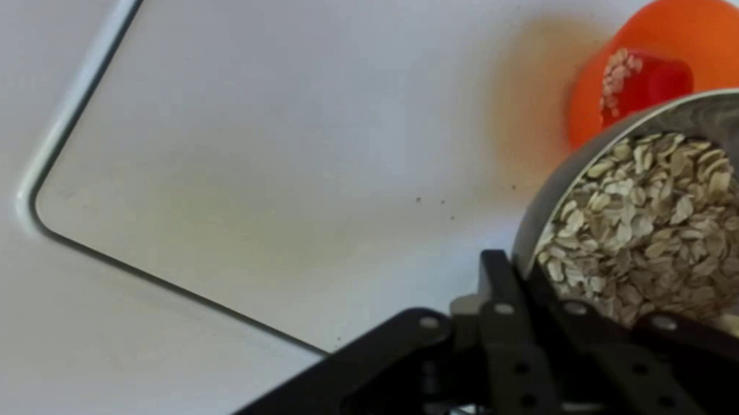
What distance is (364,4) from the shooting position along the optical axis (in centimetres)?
27.0

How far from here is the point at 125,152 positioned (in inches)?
9.87

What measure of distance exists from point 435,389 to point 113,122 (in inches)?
7.81

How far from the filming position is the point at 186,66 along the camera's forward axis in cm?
25.5

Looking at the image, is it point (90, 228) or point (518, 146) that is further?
point (518, 146)

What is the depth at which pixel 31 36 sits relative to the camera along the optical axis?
0.794 feet

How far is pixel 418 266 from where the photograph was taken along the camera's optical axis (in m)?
0.28

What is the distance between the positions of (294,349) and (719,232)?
194mm

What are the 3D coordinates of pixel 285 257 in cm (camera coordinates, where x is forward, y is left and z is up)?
(26.6, 4.1, -2.5)

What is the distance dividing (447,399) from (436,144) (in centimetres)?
17.8

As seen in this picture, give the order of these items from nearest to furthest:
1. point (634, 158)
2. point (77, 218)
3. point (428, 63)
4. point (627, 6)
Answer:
point (634, 158)
point (77, 218)
point (428, 63)
point (627, 6)

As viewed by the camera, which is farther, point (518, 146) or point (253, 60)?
point (518, 146)

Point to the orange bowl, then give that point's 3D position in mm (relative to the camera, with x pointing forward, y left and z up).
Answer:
(710, 30), at (277, -182, 95)

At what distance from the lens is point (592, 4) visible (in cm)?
29.8

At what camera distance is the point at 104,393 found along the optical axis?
0.25 meters

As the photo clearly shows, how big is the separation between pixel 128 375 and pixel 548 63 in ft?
0.87

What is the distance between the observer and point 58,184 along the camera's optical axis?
9.67 inches

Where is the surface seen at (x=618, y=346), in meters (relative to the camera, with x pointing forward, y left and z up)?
(0.100, -0.049, -0.027)
